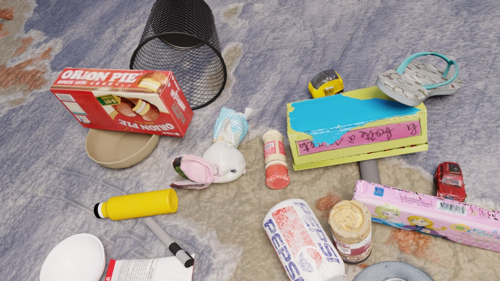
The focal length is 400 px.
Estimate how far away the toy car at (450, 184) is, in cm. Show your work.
Edge pixels: (450, 162), (450, 199)
Real span ~ 5.7 cm
Span in pixels = 199 - 162 = 37 px
Depth = focal length * real span / span in pixels = 400 * 5.7 / 37 = 61.6 cm
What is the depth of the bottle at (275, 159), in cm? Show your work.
Edge pixels: (273, 129), (278, 189)
Real span ~ 10.6 cm
Span in pixels = sqrt((278 - 273)**2 + (189 - 129)**2) = 60 px
Depth = focal length * real span / span in pixels = 400 * 10.6 / 60 = 70.7 cm
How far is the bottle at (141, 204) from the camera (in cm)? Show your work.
Edge pixels: (94, 211), (178, 199)
Real span ~ 15.1 cm
Span in pixels = sqrt((178 - 94)**2 + (211 - 199)**2) = 85 px
Depth = focal length * real span / span in pixels = 400 * 15.1 / 85 = 71.1 cm
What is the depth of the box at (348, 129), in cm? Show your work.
Edge pixels: (287, 137), (426, 113)
Real span ~ 23.9 cm
Span in pixels = sqrt((426 - 287)**2 + (137 - 113)**2) = 141 px
Depth = focal length * real span / span in pixels = 400 * 23.9 / 141 = 67.8 cm
